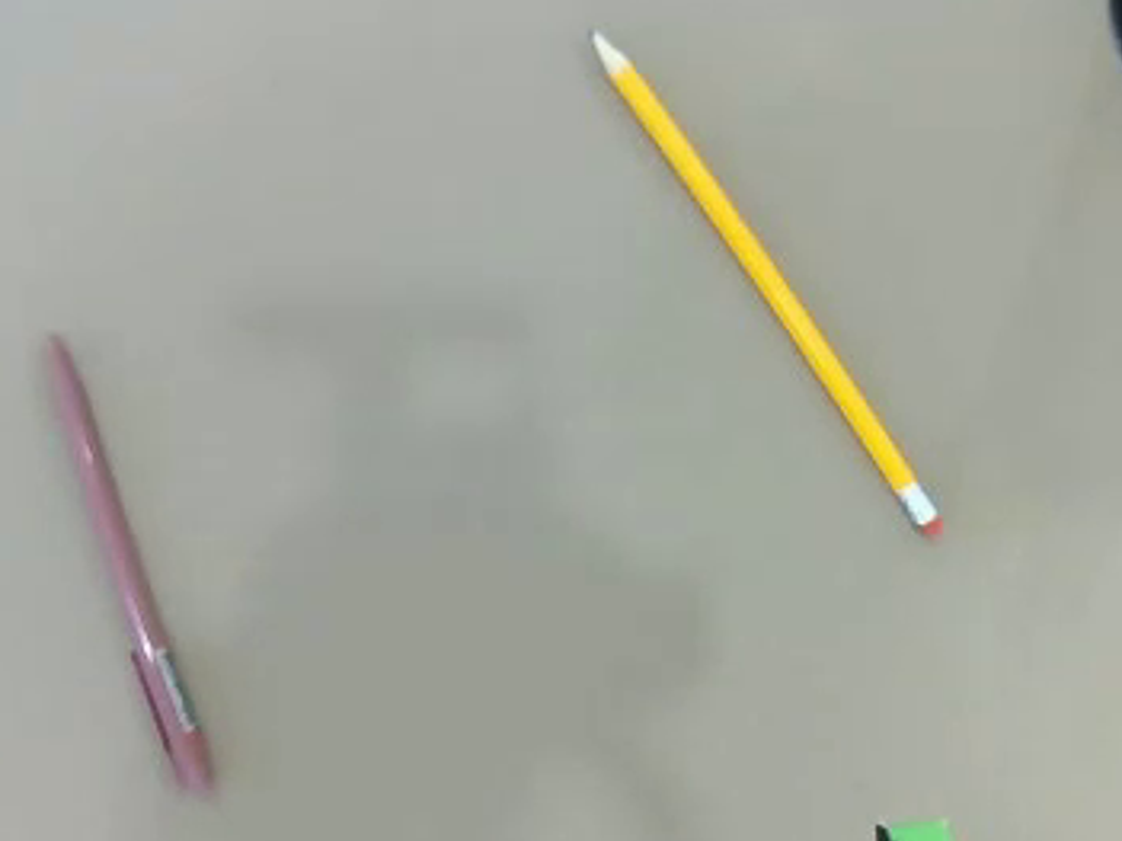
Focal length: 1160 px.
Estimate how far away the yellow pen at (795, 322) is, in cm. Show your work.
Actual size: about 18.7 cm
Edge pixels: (597, 34), (939, 532)
Apparent size = sqrt((939 - 597)^2 + (532 - 34)^2) = 604 px
Depth = focal length * actual size / apparent size = 1160 * 18.7 / 604 = 35.9 cm
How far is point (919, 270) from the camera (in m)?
0.346
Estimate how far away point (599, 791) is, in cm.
35.5
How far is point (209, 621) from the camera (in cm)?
34.1
